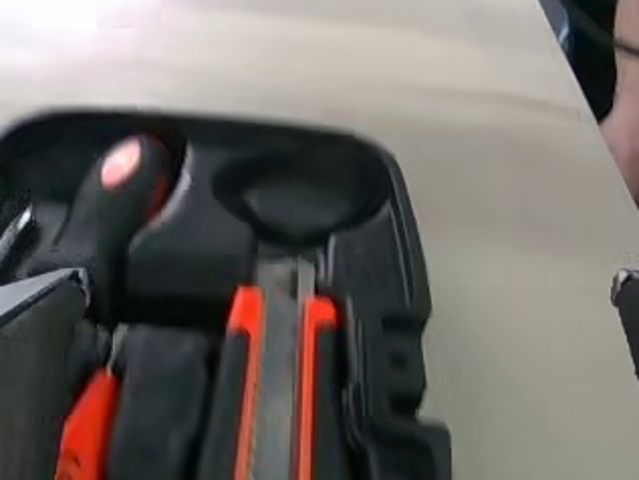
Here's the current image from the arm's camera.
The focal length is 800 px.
**Question:** Tell me the distance from the viewpoint to the surface at (29, 23).
**Answer:** 0.436 m

**Question:** please estimate depth for the surface at (579, 103)
**Answer:** 0.399 m

**Question:** closer one? the surface at (583, 109) / the surface at (299, 444)
**Answer:** the surface at (299, 444)

**Question:** Let me know the depth of the surface at (180, 349).
**Answer:** 0.195 m

**Question:** Give me the range from the camera to the surface at (426, 313).
**Answer:** 0.204 m

**Question:** Report the depth value at the surface at (400, 317).
**Answer:** 0.204 m

**Question:** How far is the surface at (400, 317) to the surface at (180, 349)?
**Answer:** 0.056 m

